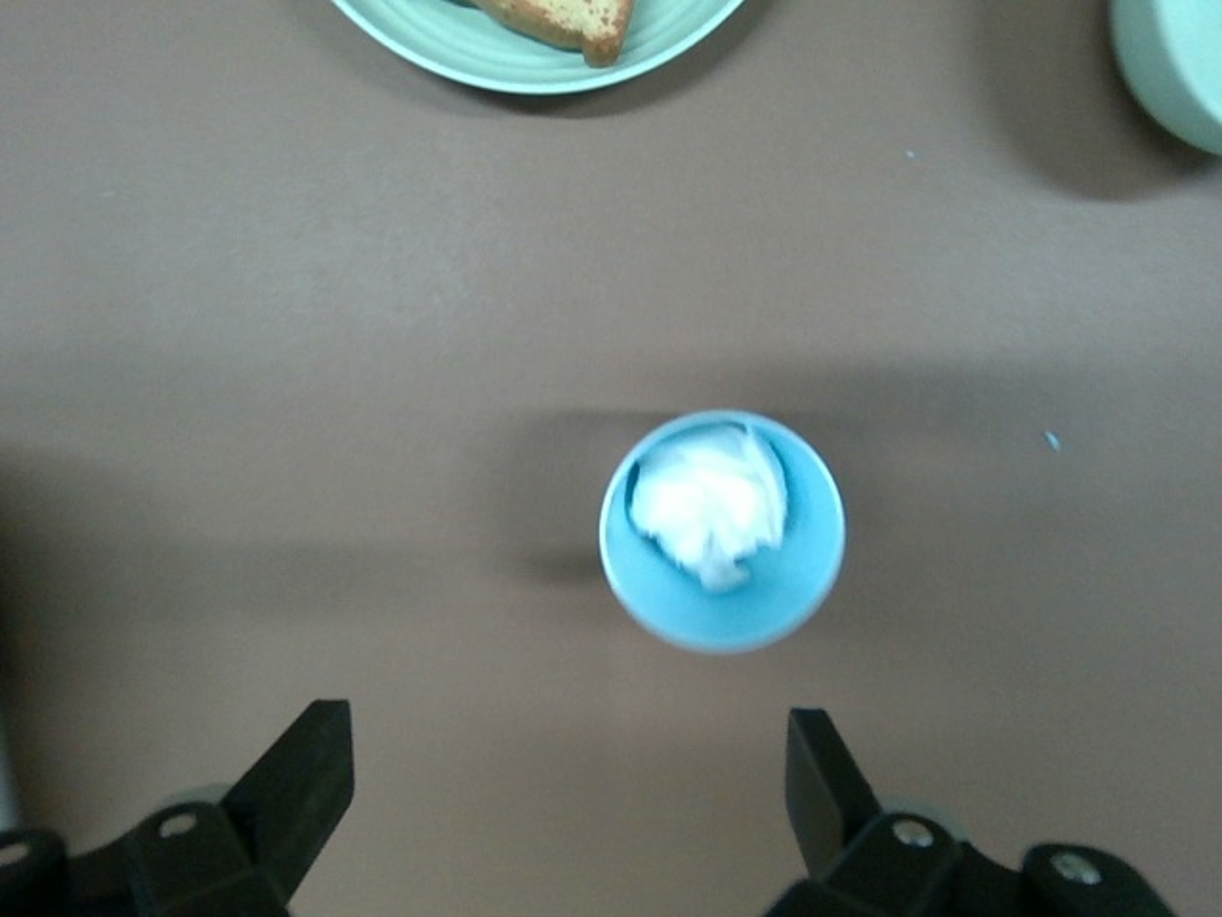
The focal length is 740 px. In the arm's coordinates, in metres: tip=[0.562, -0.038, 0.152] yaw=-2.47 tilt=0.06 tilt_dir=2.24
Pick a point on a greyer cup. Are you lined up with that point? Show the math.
Greyer cup: pixel (1179, 62)
Where the gripper would land: (593, 556)
Gap right in the image ~ 0.192 m
Gap up in the image ~ 0.174 m
Image right, in the arm's axes = (cos(yaw), sin(yaw)) = (cos(-2.47), sin(-2.47)) = (-0.783, -0.622)
Image up, in the arm's axes = (-sin(yaw), cos(yaw)) = (0.622, -0.783)
Move = gap right * image right + gap up * image up = 0.192 * (-0.783, -0.622) + 0.174 * (0.622, -0.783) = (-0.042, -0.256) m
Goal = tip + move = (0.562, -0.038) + (-0.042, -0.256) = (0.520, -0.294) m
Length of the move = sqrt((-0.042)**2 + (-0.256)**2) = 0.259 m
Lined up (within 0.02 m)? 0.259 >= 0.02, so no
